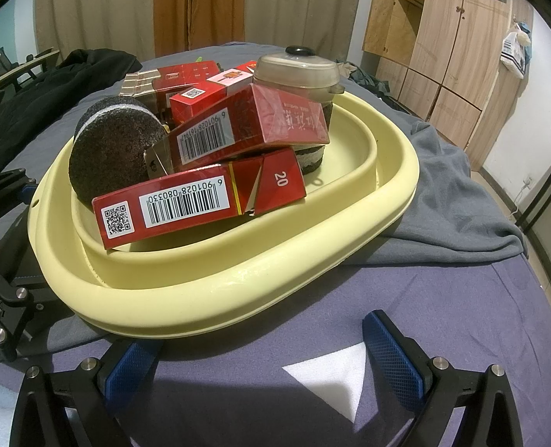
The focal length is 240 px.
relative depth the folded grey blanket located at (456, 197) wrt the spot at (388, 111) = -13 cm
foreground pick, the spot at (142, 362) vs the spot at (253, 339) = the spot at (142, 362)
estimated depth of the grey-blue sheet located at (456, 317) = 12 cm
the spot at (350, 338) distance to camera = 11 cm
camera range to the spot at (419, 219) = 16 cm
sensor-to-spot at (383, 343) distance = 9 cm
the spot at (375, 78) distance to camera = 158 cm
